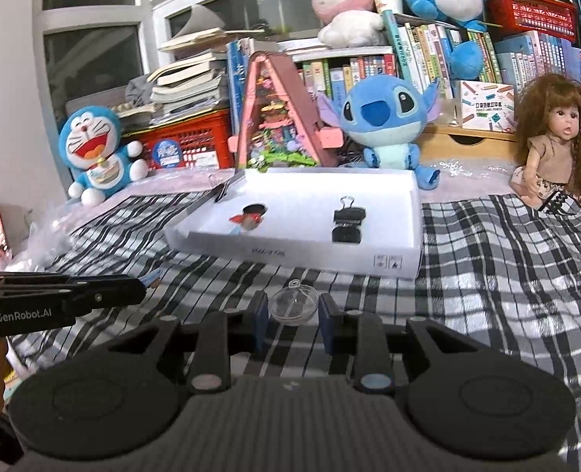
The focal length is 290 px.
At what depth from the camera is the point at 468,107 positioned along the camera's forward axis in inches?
17.04

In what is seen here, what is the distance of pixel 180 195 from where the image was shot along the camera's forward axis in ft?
1.720

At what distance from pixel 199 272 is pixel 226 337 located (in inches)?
9.59

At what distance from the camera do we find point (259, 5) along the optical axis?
68.8 centimetres

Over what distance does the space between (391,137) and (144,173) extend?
0.577m

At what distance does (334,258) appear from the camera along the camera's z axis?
0.894ft

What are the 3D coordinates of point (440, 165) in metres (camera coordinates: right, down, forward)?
(0.281, -0.131, 0.482)

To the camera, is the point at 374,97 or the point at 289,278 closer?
the point at 289,278

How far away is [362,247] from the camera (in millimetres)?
257

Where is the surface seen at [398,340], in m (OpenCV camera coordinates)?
(0.035, 0.034, 0.085)

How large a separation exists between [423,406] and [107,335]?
0.936 ft

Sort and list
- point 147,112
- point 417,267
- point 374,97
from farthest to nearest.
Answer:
point 147,112, point 374,97, point 417,267

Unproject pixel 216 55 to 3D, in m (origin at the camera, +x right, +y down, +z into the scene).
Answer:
(-0.156, -0.378, 0.512)

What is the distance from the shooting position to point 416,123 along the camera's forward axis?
1.303ft

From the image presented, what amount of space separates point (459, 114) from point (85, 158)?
819 mm

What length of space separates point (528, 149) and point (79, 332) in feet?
2.303

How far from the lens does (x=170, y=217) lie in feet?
1.372

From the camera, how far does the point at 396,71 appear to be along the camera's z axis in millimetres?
458

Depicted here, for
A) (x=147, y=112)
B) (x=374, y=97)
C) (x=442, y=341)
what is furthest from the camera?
(x=147, y=112)

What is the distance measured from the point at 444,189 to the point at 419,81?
253mm

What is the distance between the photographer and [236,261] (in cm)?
31.8

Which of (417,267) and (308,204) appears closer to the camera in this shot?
(417,267)

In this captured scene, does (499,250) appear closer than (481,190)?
Yes
